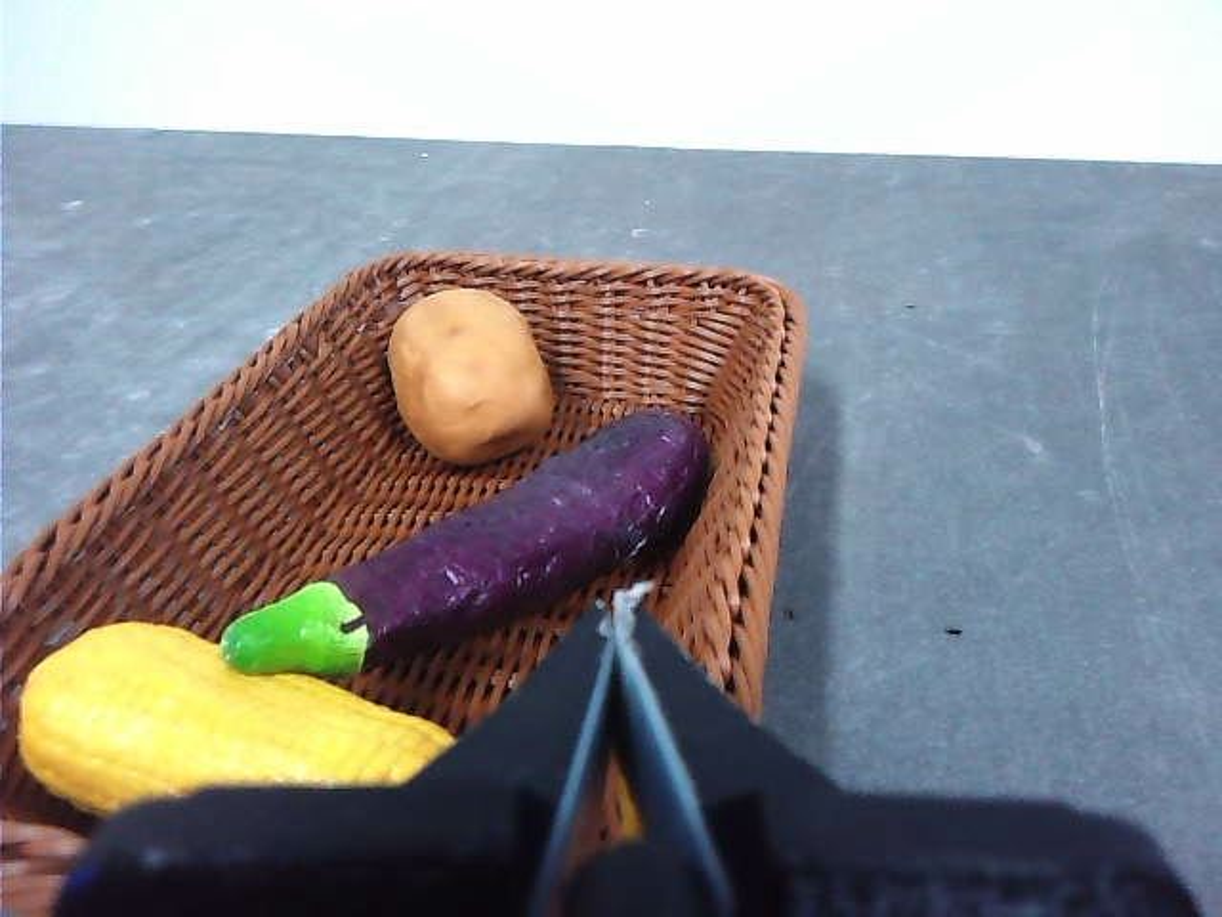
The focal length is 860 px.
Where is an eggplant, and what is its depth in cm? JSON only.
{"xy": [526, 537], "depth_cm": 24.5}
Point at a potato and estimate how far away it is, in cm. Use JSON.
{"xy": [472, 373], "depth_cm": 29.9}
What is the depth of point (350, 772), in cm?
18.3
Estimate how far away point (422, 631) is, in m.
0.223
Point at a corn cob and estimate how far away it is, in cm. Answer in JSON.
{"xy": [212, 719], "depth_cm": 19.0}
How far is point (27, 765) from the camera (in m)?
0.192
